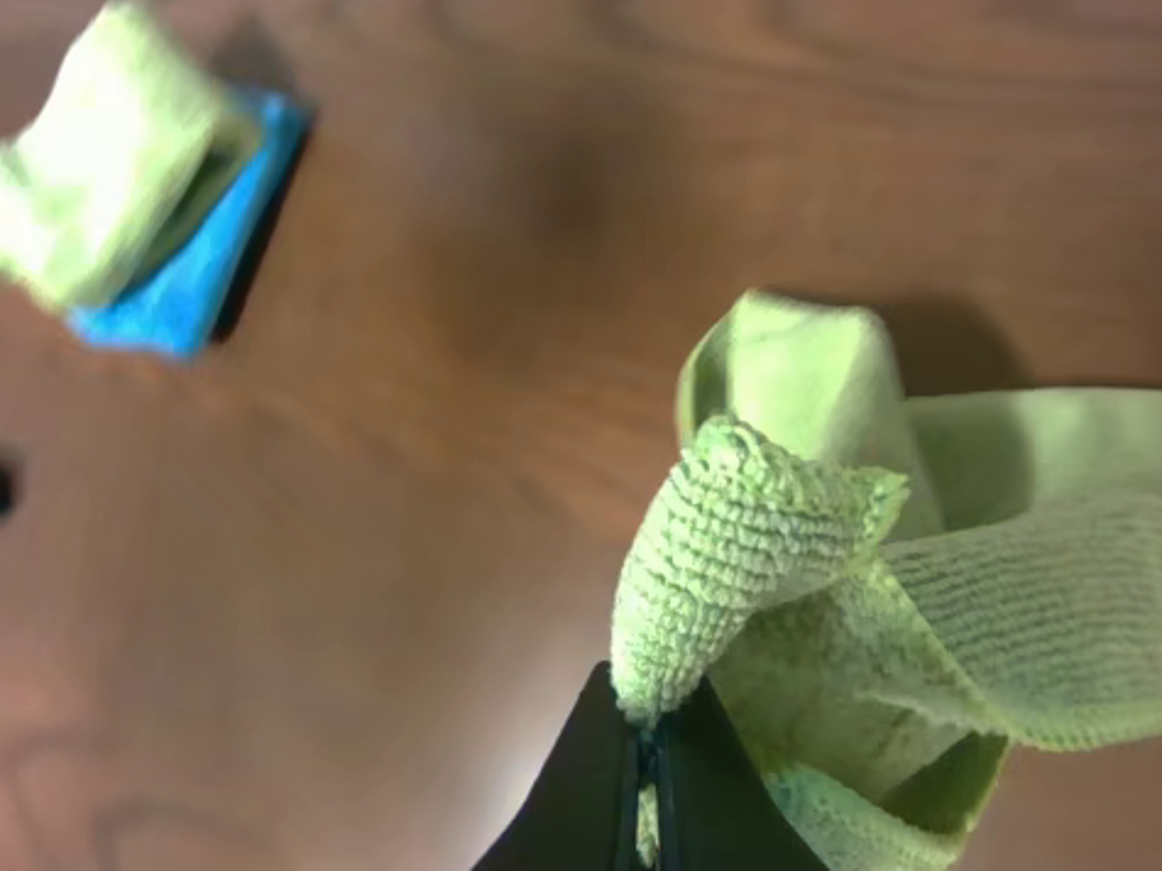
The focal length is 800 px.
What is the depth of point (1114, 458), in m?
0.253
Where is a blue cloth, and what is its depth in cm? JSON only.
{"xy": [162, 316], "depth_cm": 43.9}
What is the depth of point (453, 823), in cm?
32.0
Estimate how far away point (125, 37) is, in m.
0.439
